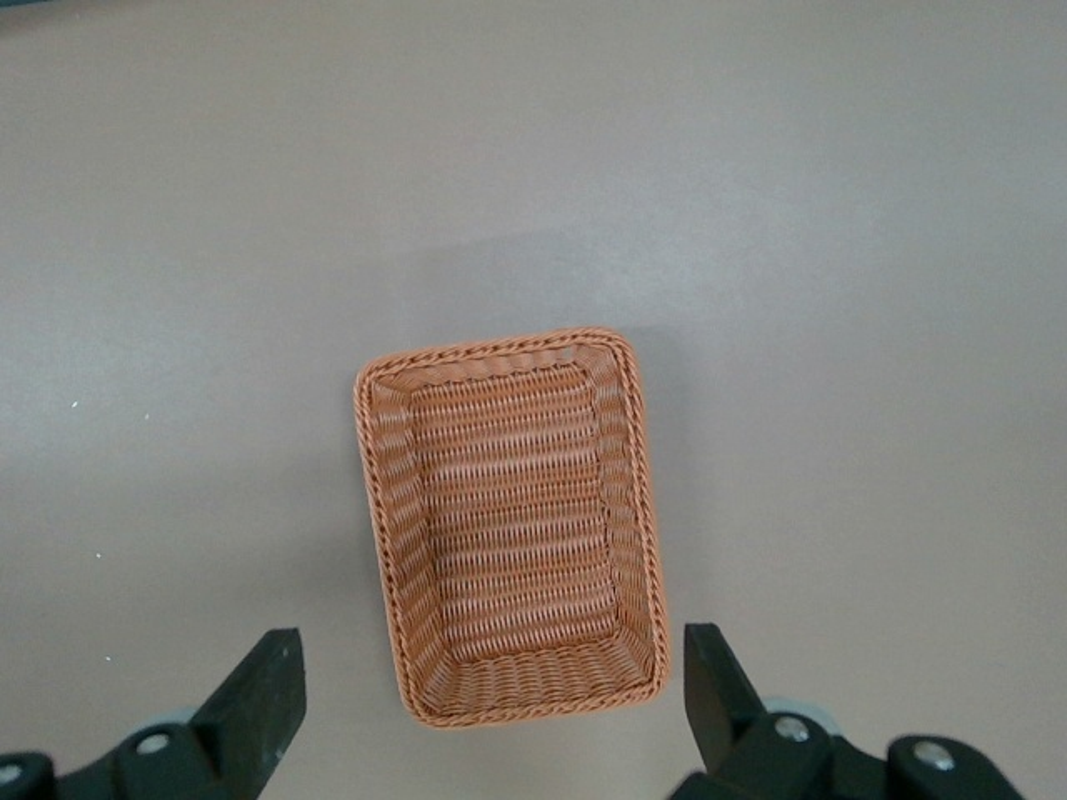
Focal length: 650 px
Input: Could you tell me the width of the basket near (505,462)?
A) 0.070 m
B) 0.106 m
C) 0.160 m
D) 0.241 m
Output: D) 0.241 m
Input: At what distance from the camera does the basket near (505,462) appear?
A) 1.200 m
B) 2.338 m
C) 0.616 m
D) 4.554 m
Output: C) 0.616 m
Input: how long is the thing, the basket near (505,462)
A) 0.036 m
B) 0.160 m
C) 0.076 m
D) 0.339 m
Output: D) 0.339 m
